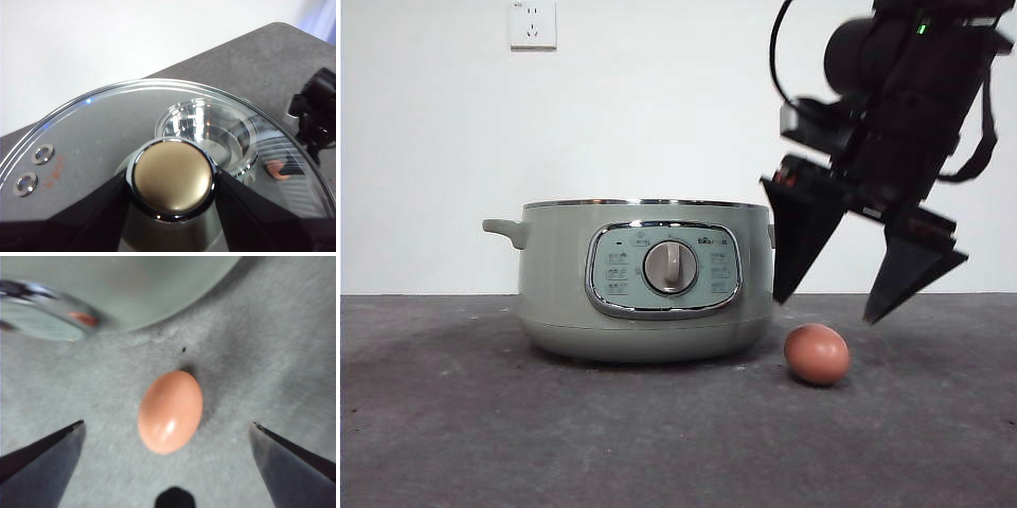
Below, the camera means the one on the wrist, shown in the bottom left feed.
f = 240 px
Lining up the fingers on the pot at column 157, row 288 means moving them 0.6 centimetres to the left and 7.3 centimetres up.
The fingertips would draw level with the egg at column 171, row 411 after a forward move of 1.6 centimetres.
